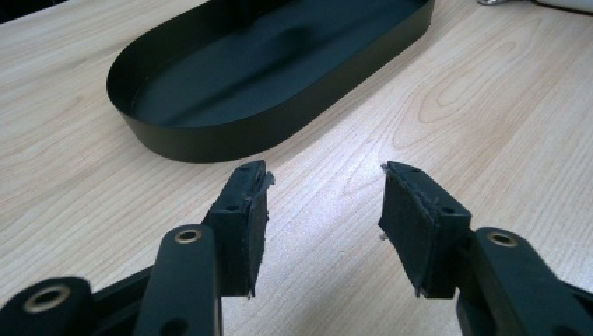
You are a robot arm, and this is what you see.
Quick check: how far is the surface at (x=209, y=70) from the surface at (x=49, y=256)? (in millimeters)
166
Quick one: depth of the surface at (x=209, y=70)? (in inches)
9.8
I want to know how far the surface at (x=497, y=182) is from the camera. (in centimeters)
16.1
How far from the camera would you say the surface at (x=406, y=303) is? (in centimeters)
12.8
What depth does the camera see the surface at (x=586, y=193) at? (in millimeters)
152
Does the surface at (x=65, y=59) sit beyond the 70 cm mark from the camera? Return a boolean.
False
